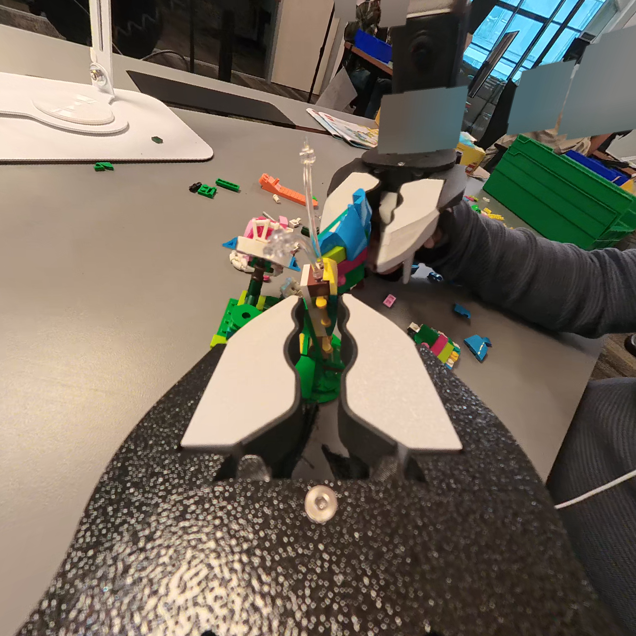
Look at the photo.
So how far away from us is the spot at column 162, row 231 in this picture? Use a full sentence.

The estimated depth of the spot at column 162, row 231 from the camera is 21.9 cm.

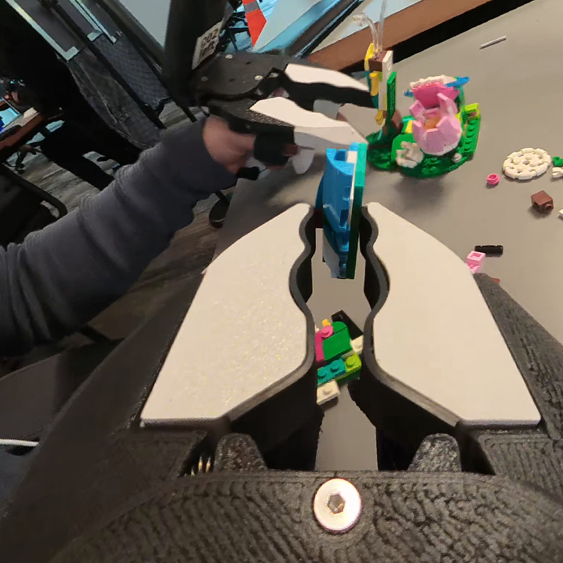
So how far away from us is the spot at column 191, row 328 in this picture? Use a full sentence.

The estimated depth of the spot at column 191, row 328 from the camera is 8.6 cm.

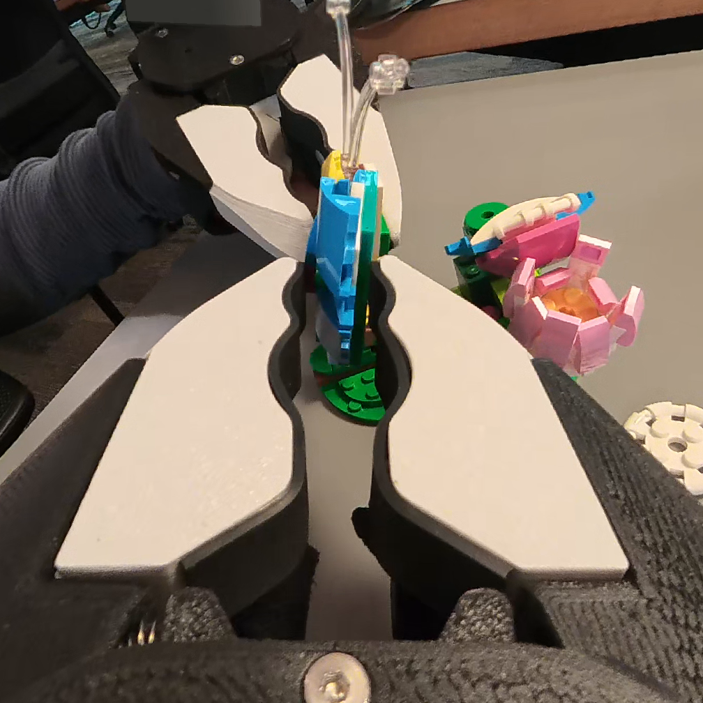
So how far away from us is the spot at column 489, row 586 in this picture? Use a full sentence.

The estimated depth of the spot at column 489, row 586 from the camera is 6.7 cm.

